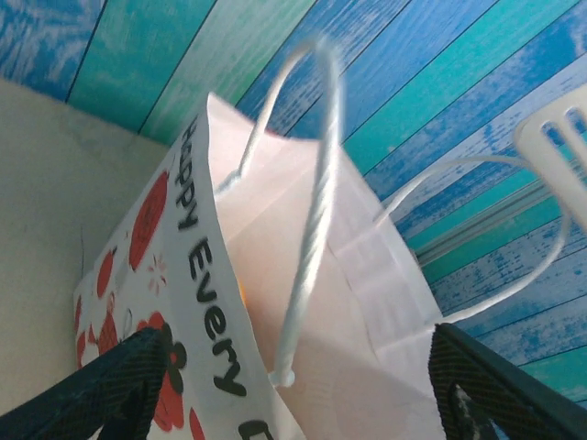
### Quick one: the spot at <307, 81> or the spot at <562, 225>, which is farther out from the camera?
The spot at <562, 225>, I'd say.

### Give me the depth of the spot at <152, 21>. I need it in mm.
About 410 mm from the camera.

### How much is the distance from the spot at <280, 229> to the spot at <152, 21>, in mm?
Approximately 304 mm.

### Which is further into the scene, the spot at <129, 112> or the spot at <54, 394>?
The spot at <129, 112> is the more distant one.

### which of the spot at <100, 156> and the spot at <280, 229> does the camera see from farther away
The spot at <100, 156> is deeper.

